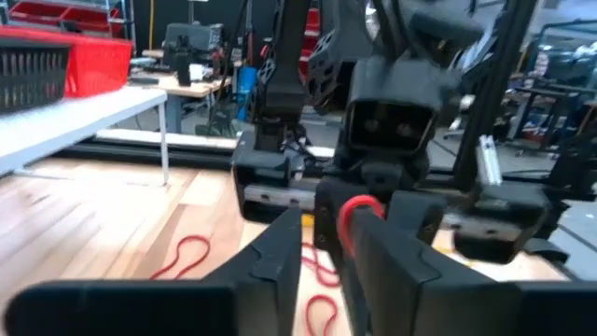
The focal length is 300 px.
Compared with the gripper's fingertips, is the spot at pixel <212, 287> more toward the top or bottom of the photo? bottom
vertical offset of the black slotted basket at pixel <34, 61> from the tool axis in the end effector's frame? up: 2.2 inches
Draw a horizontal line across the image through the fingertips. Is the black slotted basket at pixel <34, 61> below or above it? above
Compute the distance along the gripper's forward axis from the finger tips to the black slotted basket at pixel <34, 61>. 6.4 inches
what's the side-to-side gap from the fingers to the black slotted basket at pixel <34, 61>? left: 9.0 inches
